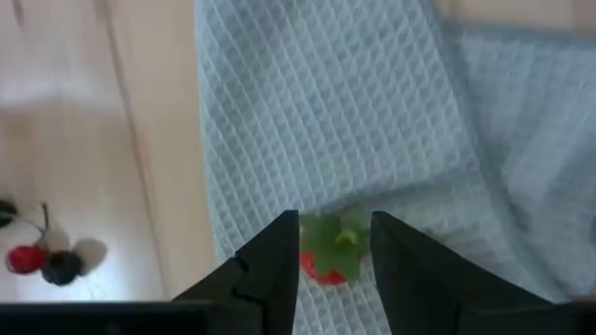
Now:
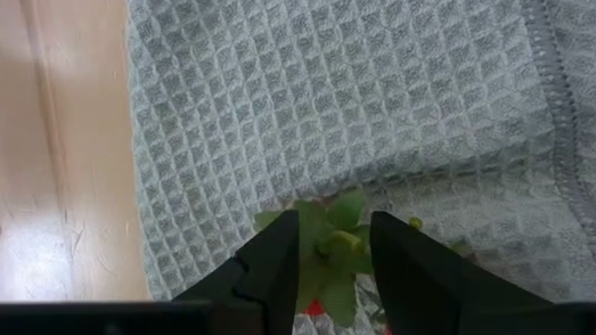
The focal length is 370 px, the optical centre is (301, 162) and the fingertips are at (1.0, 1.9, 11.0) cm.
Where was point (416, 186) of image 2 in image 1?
[397, 198]
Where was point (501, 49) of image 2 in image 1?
[440, 107]
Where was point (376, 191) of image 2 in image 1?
[372, 204]
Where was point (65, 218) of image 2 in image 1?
[157, 240]
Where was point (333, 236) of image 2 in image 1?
[346, 235]
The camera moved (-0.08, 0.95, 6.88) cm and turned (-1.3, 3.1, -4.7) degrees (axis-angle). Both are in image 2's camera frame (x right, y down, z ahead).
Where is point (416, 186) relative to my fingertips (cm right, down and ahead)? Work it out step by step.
Match in image 1: (397, 198)
Lens distortion: small
Without the rotation = (397, 198) rotated by (1.3, -3.1, 4.7) degrees = (373, 196)
Parallax in x = 373 - 416 = -43 px
Pixels from centre = 373 - 301 = 72 px
Depth = (focal length * move right - pixels from centre * move ahead) / parallax = (370 * (-0.08) - 72 * 6.88) / (-43) = (-29.6 - 495.36) / (-43) = -524.96 / (-43) = 12.2 cm
Right of the camera = (x - centre x) * depth / focal length = (416 - 301) * 12.2 / 370 = 3.8 cm
Down from the camera = (y - centre y) * depth / focal length = (186 - 162) * 12.2 / 370 = 0.8 cm
Offset = (right, down, depth) - fingertips = (3.8, 0.8, 12.2) - (1.0, 1.9, 11.0) = (2.8, -1.1, 1.2) cm
If I closed now, would that point be between the fingertips? no
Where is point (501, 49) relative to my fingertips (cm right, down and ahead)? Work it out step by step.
Match in image 1: (440, 107)
Lens distortion: small
Without the rotation = (440, 107) rotated by (1.3, -3.1, 4.7) degrees = (422, 110)
Parallax in x = 422 - 501 = -79 px
Pixels from centre = 422 - 301 = 121 px
Depth = (focal length * move right - pixels from centre * move ahead) / parallax = (370 * (-0.08) - 121 * 6.88) / (-79) = (-29.6 - 832.48) / (-79) = -862.08 / (-79) = 10.9 cm
Right of the camera = (x - centre x) * depth / focal length = (501 - 301) * 10.9 / 370 = 5.9 cm
Down from the camera = (y - centre y) * depth / focal length = (49 - 162) * 10.9 / 370 = -3.3 cm
Offset = (right, down, depth) - fingertips = (5.9, -3.3, 10.9) - (1.0, 1.9, 11.0) = (4.9, -5.2, -0.1) cm
If I closed now, would that point be between the fingertips? no
